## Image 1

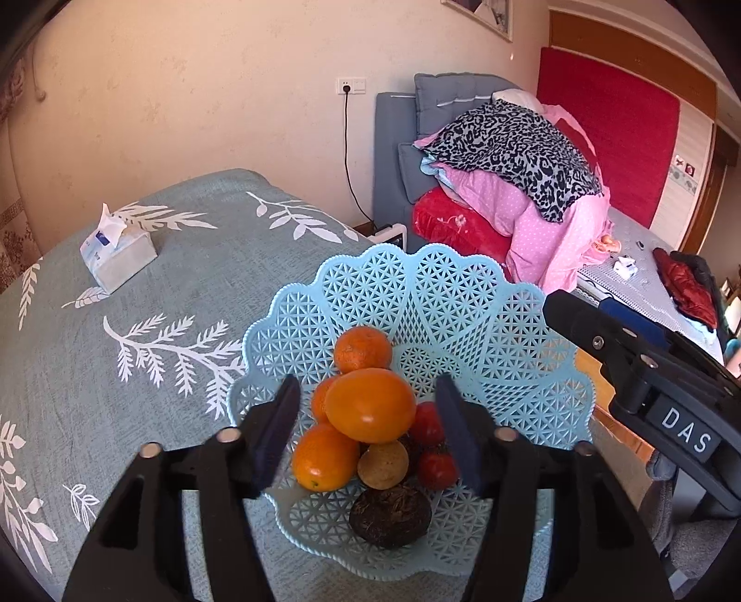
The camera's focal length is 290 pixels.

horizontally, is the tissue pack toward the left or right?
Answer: left
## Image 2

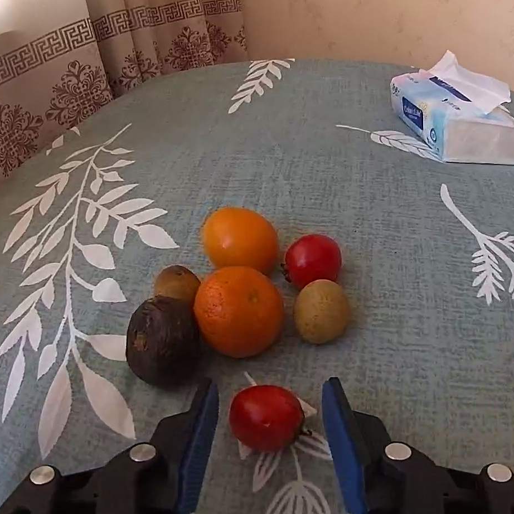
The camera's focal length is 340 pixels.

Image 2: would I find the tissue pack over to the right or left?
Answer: right
